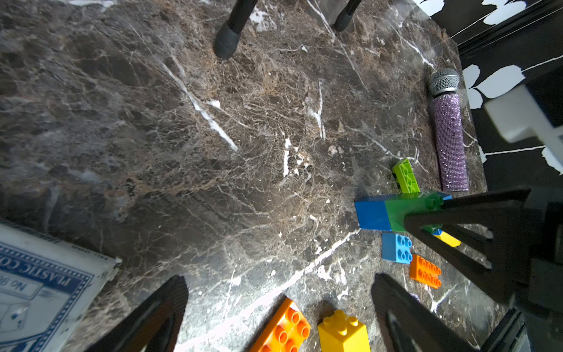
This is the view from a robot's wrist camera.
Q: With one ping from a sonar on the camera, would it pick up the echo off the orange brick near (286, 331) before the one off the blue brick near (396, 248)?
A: yes
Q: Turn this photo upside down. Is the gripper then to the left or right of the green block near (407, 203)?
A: right
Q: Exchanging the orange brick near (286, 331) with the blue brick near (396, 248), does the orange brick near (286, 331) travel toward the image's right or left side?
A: right
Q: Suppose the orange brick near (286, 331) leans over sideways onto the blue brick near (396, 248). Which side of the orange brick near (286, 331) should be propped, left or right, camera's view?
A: right
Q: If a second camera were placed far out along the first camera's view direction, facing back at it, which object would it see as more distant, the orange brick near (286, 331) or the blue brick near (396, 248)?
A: the orange brick
